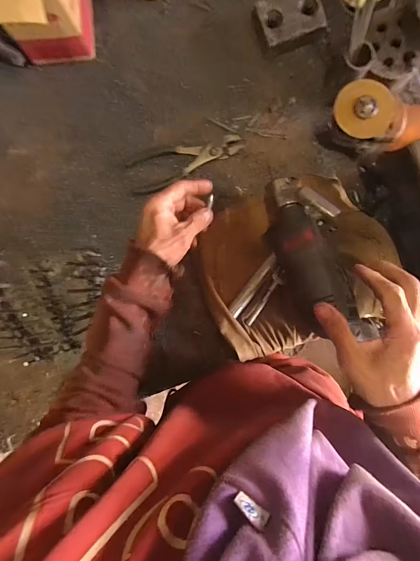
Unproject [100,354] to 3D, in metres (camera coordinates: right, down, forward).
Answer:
(-0.126, 0.085, 0.308)

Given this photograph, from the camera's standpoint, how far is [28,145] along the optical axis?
1.522 ft

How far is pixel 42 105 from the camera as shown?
0.463 m

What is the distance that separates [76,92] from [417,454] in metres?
0.683

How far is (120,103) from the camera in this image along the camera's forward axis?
471 millimetres

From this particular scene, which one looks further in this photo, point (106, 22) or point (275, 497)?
point (106, 22)

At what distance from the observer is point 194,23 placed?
460mm

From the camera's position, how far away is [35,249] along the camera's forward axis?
0.469 m

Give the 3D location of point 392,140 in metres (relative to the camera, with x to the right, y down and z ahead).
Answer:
(0.265, -0.202, 0.389)

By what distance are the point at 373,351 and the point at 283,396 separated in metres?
0.160

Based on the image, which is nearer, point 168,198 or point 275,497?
point 275,497

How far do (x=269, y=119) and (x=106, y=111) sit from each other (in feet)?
0.932

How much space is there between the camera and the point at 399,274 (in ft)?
0.954

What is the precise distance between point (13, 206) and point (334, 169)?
0.581 meters

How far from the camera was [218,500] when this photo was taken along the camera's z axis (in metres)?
0.151

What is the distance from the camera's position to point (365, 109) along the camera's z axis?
36.3cm

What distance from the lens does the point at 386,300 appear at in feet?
0.867

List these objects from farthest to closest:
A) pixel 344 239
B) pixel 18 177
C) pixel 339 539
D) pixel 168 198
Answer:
pixel 18 177
pixel 344 239
pixel 168 198
pixel 339 539

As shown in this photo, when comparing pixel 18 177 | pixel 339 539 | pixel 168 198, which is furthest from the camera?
pixel 18 177

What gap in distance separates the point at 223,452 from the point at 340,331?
161 millimetres

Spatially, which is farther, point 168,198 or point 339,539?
point 168,198

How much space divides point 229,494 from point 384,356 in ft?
0.639

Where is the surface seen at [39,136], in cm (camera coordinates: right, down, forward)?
(-29.6, -24.9, 46.6)
